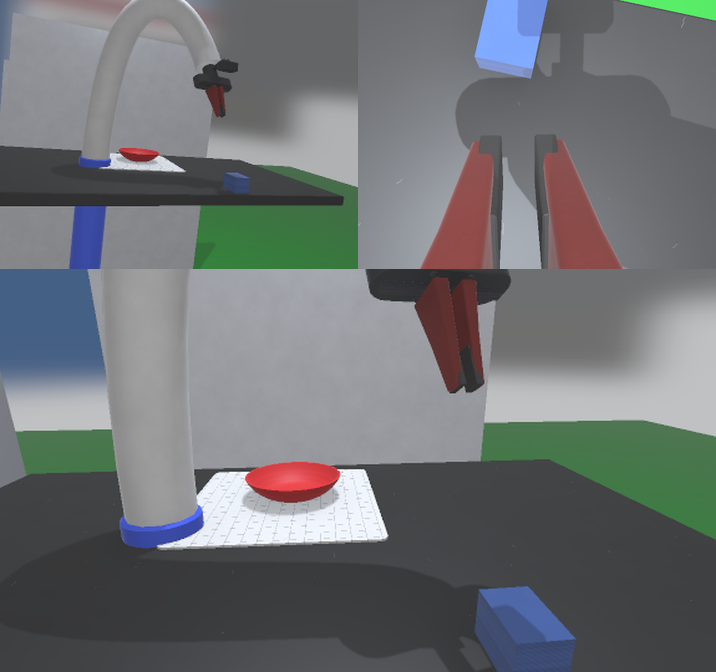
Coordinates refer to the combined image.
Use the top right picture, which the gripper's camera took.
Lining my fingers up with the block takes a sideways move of 0.1 inches to the left.
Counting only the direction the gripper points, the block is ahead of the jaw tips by 6.5 inches.
